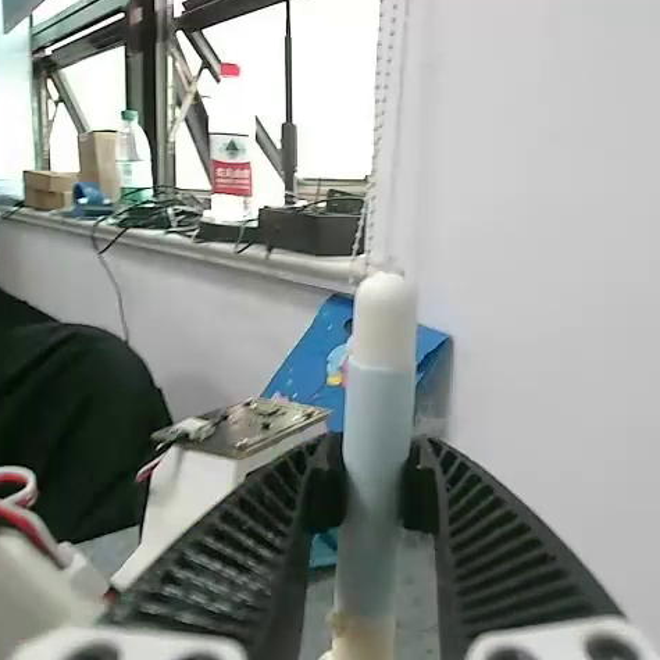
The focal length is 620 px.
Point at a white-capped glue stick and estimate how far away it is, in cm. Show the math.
Position in the image: (378, 431)
Endpoints: (345, 465), (401, 469)
Span in the image = √((401 − 345)² + (469 − 465)²) = 56 px
Real span ≈ 1.1 cm
Depth = focal length × real span / span in the image = 620 × 1.1 / 56 = 12.2 cm
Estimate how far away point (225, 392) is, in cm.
96.2
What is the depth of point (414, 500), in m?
0.121
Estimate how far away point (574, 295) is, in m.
0.526
